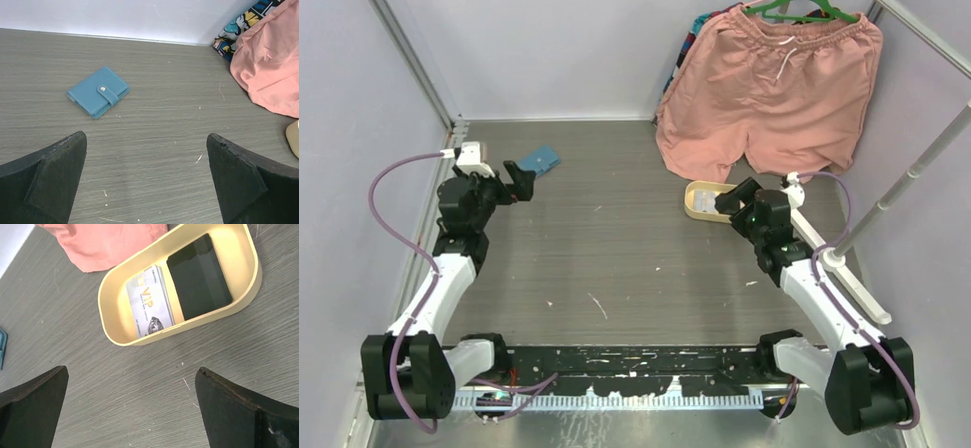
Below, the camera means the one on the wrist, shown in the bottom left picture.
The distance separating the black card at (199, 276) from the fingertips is 15.8 centimeters.
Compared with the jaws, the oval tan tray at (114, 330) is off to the left.
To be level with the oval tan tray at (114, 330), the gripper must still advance 12.6 centimeters.
